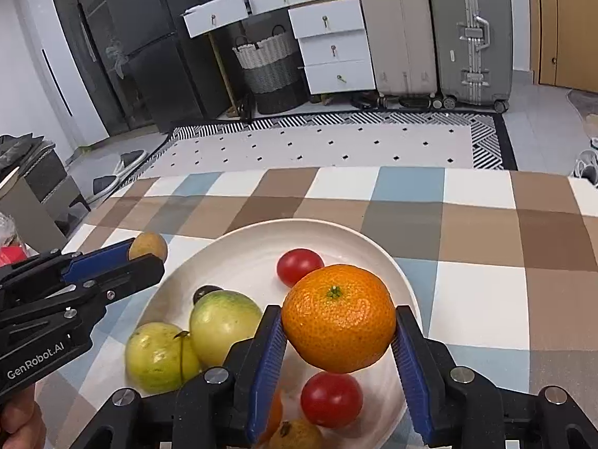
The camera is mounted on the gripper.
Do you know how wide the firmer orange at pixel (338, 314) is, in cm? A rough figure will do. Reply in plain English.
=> The firmer orange at pixel (338, 314) measures 4 centimeters across.
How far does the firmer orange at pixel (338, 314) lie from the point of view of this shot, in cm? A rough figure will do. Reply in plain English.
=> The estimated depth of the firmer orange at pixel (338, 314) from the camera is 10 centimeters.
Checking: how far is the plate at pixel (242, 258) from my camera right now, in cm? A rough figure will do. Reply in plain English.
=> The camera depth at the plate at pixel (242, 258) is 25 centimeters.
